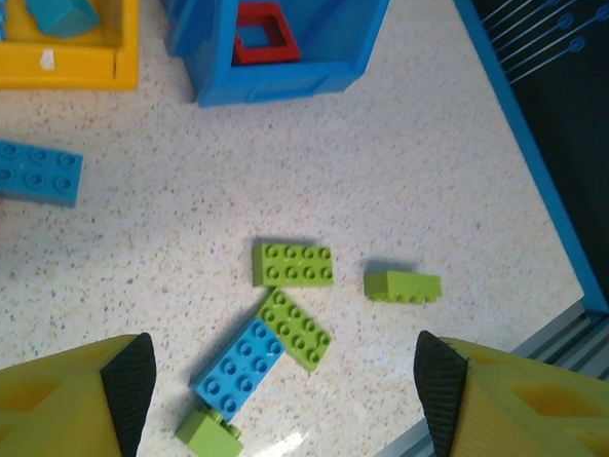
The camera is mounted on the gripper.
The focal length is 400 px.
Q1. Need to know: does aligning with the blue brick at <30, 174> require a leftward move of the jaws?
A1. Yes

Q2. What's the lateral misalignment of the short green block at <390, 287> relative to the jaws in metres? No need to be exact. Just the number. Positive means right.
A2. 0.09

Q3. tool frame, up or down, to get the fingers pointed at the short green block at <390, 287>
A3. down

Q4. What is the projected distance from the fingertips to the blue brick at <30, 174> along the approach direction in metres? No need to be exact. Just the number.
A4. 0.15

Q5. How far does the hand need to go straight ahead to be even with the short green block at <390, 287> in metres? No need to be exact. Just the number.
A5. 0.20

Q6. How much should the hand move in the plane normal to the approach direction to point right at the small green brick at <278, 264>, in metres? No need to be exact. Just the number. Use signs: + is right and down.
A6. [-0.01, 0.10]

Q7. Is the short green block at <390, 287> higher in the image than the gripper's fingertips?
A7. Yes

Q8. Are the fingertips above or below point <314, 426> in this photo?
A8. Above

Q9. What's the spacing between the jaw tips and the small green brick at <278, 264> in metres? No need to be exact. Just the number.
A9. 0.21

